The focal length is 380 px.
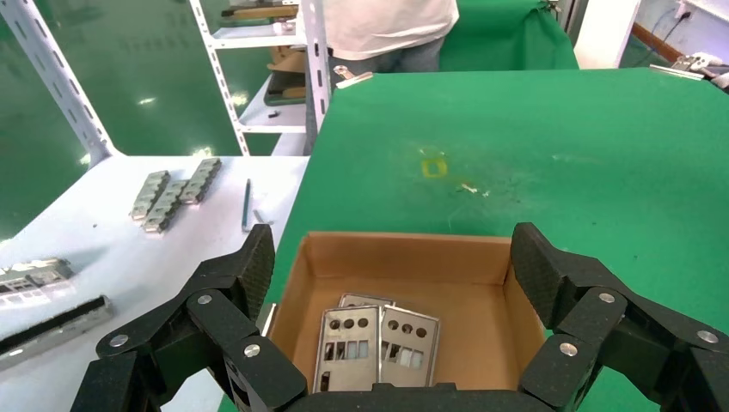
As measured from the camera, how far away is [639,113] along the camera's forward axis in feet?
1.76

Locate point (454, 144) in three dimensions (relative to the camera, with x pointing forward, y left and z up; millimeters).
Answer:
(507, -120, 90)

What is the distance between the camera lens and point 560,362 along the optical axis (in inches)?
3.16

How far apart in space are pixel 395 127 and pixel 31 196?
212.6 centimetres

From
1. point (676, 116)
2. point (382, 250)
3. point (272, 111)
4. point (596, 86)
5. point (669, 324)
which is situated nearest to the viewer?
point (669, 324)

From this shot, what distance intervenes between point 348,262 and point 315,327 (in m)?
0.06

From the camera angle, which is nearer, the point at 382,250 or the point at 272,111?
the point at 382,250

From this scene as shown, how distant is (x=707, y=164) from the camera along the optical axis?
0.44 m

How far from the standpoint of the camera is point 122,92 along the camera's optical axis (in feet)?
8.68

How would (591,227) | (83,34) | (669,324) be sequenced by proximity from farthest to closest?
(83,34) → (591,227) → (669,324)

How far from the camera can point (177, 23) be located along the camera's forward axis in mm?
2519

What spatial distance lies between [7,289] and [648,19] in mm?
3866

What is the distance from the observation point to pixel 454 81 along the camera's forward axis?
65.6cm

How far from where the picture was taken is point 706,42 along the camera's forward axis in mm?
2347

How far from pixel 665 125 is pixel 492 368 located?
1.515 ft

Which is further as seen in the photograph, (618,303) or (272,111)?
(272,111)

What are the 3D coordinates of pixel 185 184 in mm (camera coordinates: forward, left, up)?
(658, 318, 47)

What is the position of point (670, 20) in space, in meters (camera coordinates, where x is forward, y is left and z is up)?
(2.618, -2.156, 1.348)

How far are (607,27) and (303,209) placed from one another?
164.9 centimetres

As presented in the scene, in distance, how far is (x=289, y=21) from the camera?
1.37 m

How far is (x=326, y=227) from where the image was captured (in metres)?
0.40

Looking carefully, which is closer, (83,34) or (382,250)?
(382,250)

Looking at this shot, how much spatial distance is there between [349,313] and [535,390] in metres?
0.24
